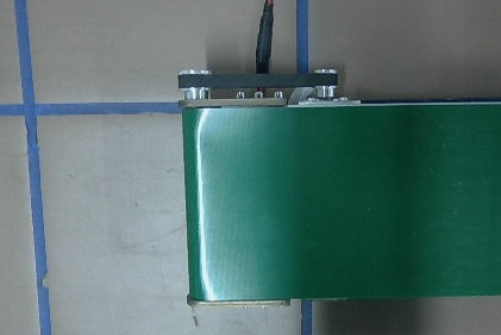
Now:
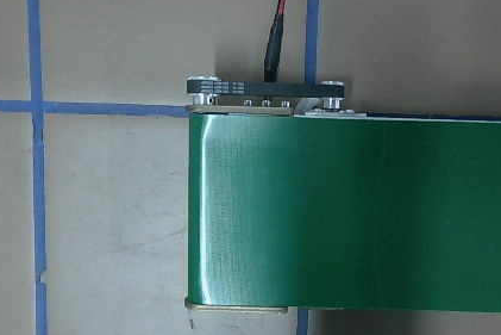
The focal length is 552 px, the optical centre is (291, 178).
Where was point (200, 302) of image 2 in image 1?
[202, 298]
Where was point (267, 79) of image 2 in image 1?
[259, 70]
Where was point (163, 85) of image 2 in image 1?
[155, 81]
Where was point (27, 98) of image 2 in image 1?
[20, 101]
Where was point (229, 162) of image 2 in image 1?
[224, 156]
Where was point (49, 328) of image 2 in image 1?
[53, 331]
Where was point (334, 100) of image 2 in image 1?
[328, 89]
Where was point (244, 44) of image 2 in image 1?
[235, 36]
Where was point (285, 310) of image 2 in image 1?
[287, 303]
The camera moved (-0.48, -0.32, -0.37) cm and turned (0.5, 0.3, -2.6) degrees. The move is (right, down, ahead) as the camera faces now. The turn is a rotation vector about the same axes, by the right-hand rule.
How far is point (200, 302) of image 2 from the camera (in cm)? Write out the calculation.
Same point in image 1: (202, 298)
Lens distortion: small
Without the rotation = (202, 298) rotated by (-0.5, -0.3, 2.6) degrees = (193, 299)
Shift in x = 193 - 200 = -7 px, too small to triangulate
Depth ~ 43.2 cm
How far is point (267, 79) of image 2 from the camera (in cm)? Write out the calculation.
Same point in image 1: (259, 70)
Lens distortion: small
Without the rotation = (259, 70) rotated by (-0.5, -0.3, 2.6) degrees = (261, 74)
Shift in x = 261 - 267 = -6 px, too small to triangulate
Depth ~ 48.0 cm
